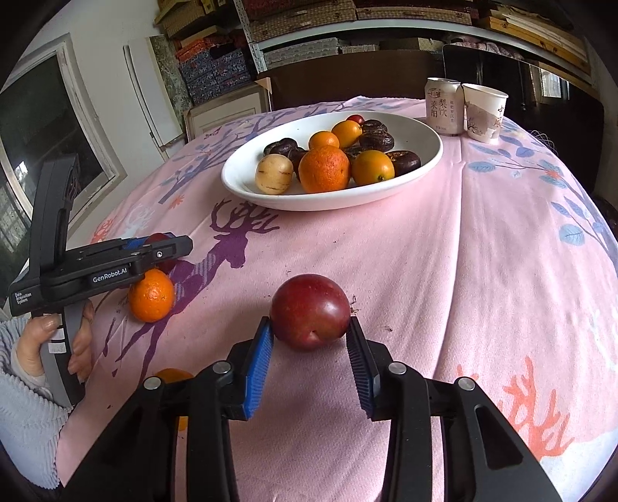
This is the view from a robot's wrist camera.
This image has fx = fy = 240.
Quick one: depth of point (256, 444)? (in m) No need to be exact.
About 0.10 m
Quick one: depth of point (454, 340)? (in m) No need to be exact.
About 0.11 m
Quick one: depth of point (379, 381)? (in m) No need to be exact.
About 0.07 m
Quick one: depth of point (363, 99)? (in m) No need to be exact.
About 0.48 m
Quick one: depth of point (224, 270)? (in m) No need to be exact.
About 0.19 m
